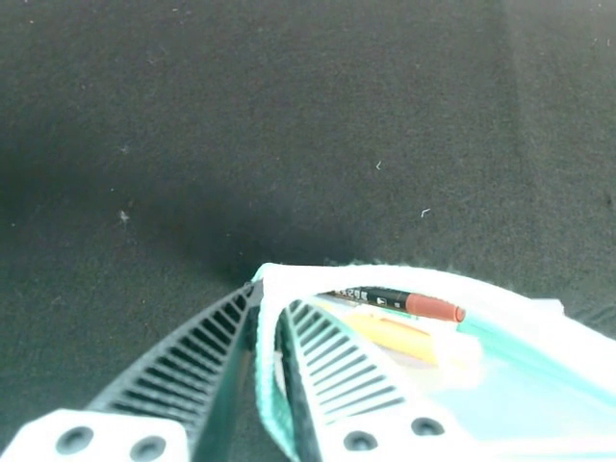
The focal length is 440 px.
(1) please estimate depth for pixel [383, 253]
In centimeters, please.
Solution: 25.9 cm.
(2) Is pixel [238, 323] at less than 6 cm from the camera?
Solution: No.
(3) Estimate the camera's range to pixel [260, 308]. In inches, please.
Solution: 5.0 in.
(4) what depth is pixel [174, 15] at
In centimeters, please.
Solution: 23.8 cm.
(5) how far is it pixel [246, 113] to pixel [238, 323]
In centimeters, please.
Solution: 15.7 cm.
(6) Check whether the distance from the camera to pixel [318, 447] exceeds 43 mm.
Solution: Yes.
